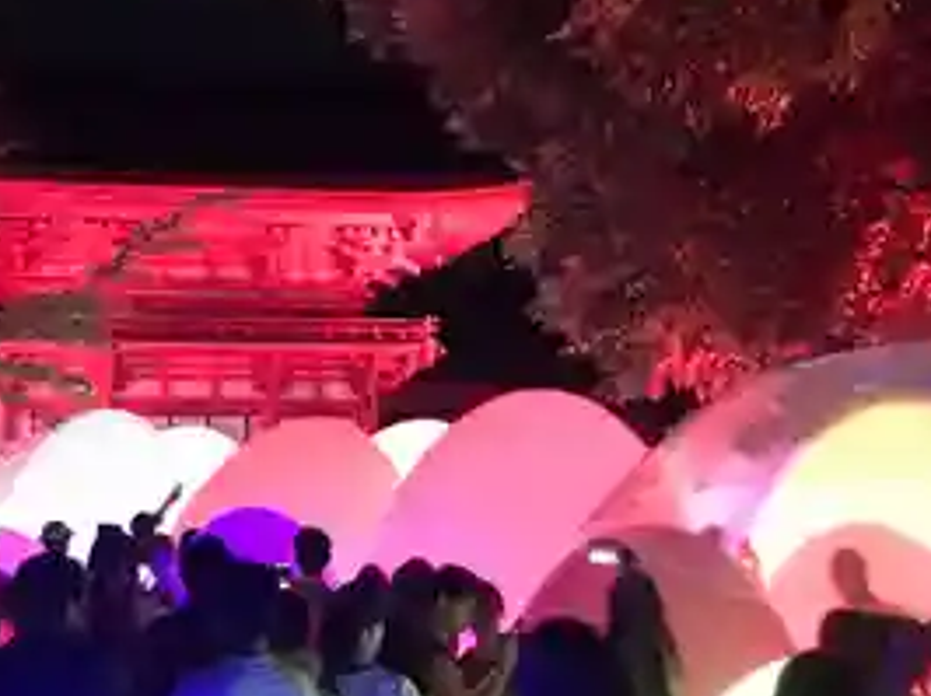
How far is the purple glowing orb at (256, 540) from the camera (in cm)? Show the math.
Edge pixels: (201, 527), (294, 545)
Physical size ~ 36.4 cm
Apparent size = sqrt((294 - 201)**2 + (545 - 527)**2) = 95 px
Focal length ~ 2280 px
Depth = focal length * physical size / apparent size = 2280 * 36.4 / 95 = 873.6 cm
